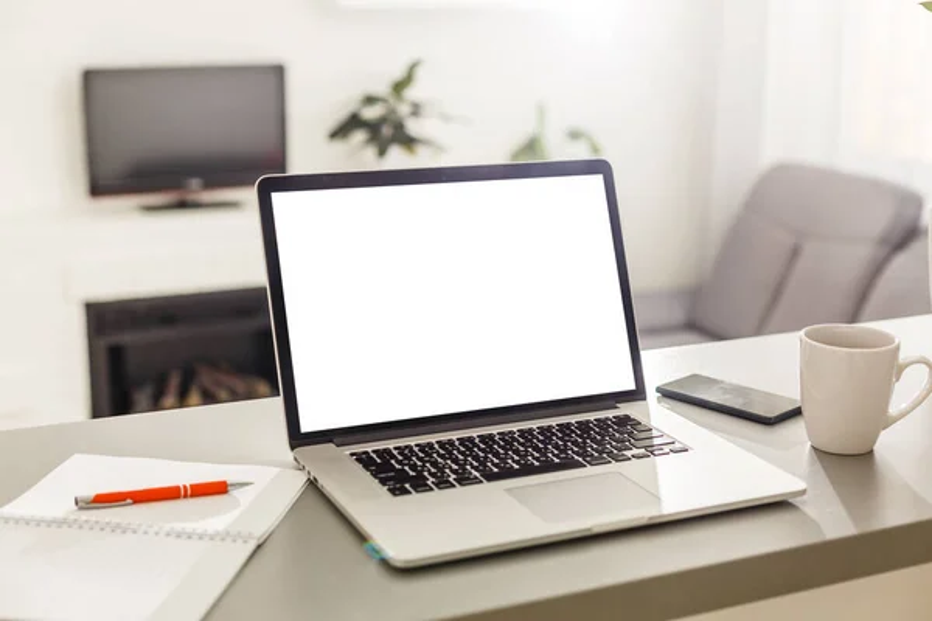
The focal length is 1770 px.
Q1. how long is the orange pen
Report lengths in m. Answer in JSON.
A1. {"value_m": 0.14}

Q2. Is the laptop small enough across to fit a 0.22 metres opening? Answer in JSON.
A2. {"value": false}

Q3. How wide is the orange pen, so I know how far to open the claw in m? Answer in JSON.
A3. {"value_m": 0.01}

